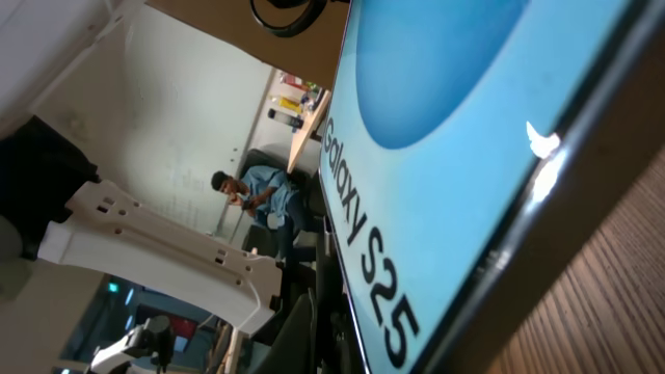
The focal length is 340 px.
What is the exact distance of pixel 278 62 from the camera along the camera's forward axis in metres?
0.701

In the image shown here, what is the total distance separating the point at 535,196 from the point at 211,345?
222.6cm

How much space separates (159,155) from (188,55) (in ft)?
2.923

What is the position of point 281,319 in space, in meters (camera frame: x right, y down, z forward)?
(-0.046, 0.127, 0.322)

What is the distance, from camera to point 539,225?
25 mm

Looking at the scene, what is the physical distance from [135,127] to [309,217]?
145.3cm

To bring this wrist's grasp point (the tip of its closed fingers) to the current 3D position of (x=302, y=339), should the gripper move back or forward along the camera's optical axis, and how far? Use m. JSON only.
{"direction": "back", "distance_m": 0.025}

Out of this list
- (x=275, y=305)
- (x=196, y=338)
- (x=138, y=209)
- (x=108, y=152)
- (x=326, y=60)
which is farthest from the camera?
(x=108, y=152)

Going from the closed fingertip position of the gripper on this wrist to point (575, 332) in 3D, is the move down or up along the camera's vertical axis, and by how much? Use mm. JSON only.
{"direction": "down", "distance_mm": 60}

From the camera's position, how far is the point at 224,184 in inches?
101.45

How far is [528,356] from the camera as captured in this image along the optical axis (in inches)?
9.47

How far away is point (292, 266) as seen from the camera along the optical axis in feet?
1.198

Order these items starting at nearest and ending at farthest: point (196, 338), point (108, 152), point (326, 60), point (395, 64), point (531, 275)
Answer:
point (531, 275) → point (395, 64) → point (326, 60) → point (196, 338) → point (108, 152)

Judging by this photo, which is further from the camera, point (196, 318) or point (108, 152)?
point (108, 152)

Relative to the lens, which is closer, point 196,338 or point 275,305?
point 275,305

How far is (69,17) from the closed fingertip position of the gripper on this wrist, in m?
0.208

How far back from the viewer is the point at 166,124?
8.033 feet

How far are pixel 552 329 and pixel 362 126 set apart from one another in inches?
9.89

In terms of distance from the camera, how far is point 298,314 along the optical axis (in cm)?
7.7

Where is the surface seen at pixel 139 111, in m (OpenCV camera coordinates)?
(-1.354, -0.534, 2.395)

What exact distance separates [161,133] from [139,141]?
20.8 centimetres

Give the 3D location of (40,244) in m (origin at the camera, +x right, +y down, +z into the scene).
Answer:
(-0.220, 0.044, 0.254)

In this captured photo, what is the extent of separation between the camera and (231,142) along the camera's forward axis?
8.224 feet

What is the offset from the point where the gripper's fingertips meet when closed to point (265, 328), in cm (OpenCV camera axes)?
(-6.2, 10.4, 23.2)

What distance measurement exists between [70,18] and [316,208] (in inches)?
87.91

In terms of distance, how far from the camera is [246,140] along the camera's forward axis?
8.177 feet

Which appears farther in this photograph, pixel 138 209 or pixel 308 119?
pixel 308 119
